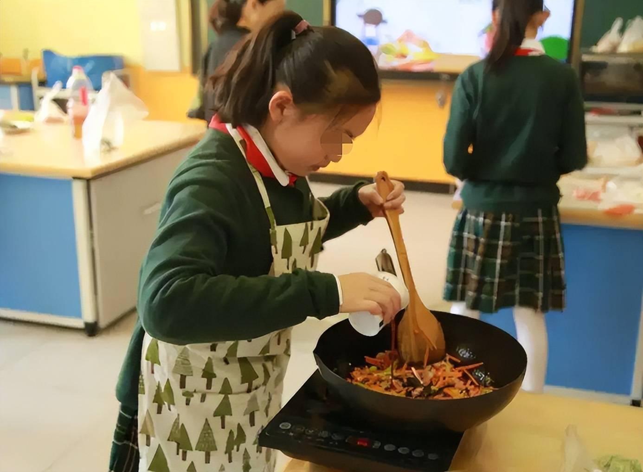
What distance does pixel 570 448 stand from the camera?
80 cm

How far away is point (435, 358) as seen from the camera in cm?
96

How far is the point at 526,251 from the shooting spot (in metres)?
1.88

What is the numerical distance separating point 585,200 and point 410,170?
2464 mm

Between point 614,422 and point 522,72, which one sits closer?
point 614,422

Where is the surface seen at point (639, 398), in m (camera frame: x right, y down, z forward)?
(0.92, 0.47, 2.00)

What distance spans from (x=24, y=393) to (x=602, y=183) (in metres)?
1.86

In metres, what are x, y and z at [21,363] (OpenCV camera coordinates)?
(-0.99, 0.42, 2.27)

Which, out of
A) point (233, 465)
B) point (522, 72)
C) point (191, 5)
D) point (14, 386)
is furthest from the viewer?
point (191, 5)

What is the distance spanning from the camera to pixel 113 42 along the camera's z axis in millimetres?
4762

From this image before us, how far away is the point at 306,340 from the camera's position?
2.45 metres

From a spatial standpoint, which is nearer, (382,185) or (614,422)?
(614,422)

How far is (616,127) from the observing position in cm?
329

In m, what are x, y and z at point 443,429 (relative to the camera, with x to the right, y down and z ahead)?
(0.13, 0.21, 0.76)

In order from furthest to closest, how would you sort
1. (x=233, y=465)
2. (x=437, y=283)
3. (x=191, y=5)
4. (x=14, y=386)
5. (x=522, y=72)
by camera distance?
1. (x=191, y=5)
2. (x=437, y=283)
3. (x=14, y=386)
4. (x=522, y=72)
5. (x=233, y=465)

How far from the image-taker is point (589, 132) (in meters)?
2.92

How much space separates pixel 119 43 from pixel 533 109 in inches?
145

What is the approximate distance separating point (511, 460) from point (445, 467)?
13cm

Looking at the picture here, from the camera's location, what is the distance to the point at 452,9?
4.05 m

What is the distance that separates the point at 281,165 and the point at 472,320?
346mm

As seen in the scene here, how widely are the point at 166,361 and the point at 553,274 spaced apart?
123 cm

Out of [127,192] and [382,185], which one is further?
[127,192]

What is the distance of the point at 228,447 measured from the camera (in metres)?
1.04
